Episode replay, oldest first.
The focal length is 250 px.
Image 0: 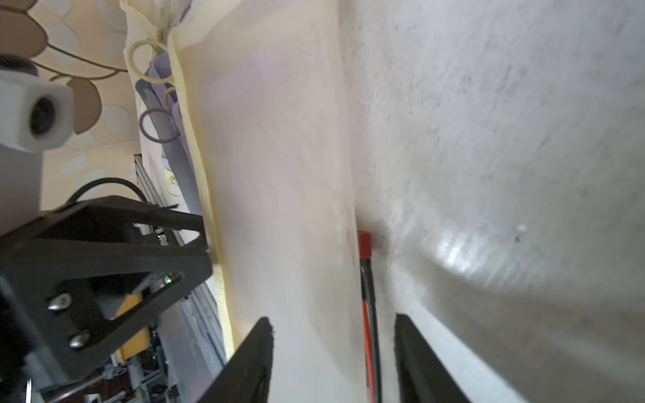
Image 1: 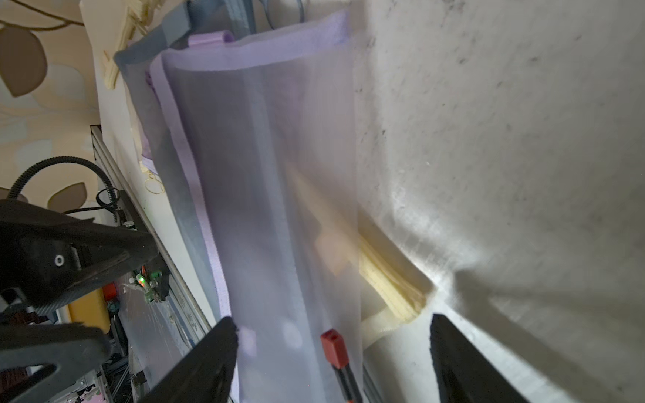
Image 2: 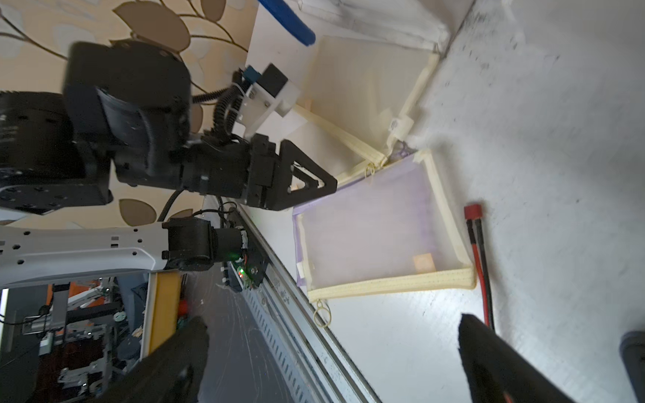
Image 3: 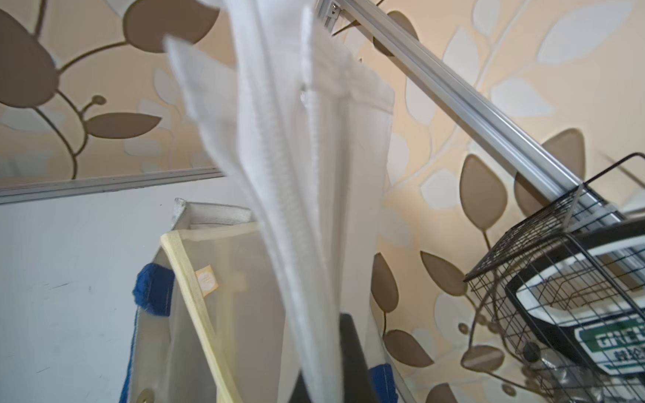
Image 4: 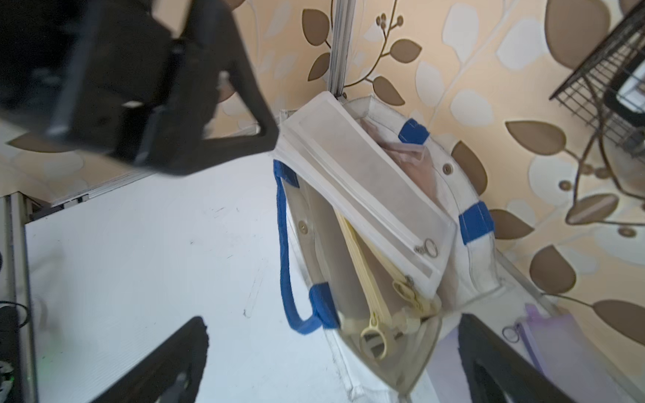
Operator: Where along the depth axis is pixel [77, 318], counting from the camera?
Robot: Approx. 40.5 cm.
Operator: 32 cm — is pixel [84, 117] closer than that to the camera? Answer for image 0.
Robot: No.
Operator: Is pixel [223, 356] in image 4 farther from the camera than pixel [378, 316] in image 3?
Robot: No.
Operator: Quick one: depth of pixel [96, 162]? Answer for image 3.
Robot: Approx. 50.7 cm.
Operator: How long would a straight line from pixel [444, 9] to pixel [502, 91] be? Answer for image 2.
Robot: Approx. 8.4 cm.
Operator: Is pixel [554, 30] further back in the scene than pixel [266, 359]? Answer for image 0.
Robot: No.
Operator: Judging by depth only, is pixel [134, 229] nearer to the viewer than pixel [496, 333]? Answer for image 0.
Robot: No.
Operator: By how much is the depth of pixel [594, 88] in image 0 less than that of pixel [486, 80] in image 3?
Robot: 25.4 cm.
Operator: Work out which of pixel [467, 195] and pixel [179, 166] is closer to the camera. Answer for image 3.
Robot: Pixel [467, 195].
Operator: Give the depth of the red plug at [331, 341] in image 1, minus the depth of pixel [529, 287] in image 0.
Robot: 4.6 cm.
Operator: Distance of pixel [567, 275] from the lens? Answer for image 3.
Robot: Approx. 18.0 cm.
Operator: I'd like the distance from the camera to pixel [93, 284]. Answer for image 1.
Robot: Approx. 17.1 cm.
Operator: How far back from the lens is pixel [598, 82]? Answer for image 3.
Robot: Approx. 24.1 cm.
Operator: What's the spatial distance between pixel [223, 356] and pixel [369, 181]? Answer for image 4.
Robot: Approx. 32.8 cm.
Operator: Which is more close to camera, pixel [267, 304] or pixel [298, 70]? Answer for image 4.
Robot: Pixel [267, 304].
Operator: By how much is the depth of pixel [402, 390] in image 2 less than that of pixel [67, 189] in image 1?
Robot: 35.8 cm.
